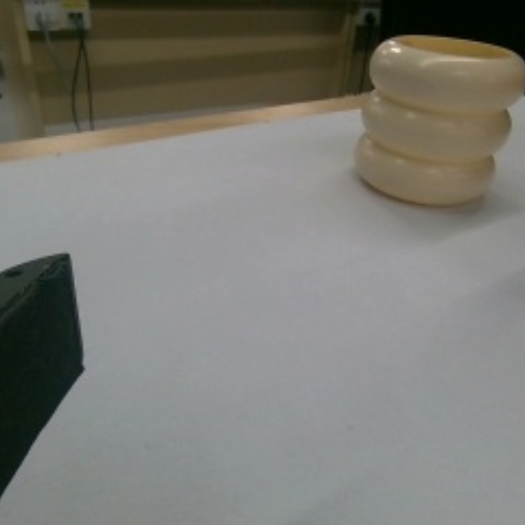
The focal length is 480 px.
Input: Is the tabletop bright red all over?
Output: No, the main surface is a pale whitish grey, with a light wood-coloured edge at the back.
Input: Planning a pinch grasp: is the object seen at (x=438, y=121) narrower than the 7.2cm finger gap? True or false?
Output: false
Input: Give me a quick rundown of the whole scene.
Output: It's a wrist-camera view over a pale tabletop that's mostly empty, with a dark gripper finger at the left edge. A glossy object shaped like three stacked rings sits toward the far right. Behind the table there are outlets with cables against a tan background.
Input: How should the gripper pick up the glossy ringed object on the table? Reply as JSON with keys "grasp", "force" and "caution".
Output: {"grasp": "close around the outside, or pinch the top rim if it's too wide for the jaws", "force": "gentle to moderate", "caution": "the shiny surface may slip, and it may be separate stacked rings, so lift slowly and check that it all comes up"}
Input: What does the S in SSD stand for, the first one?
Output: Solid
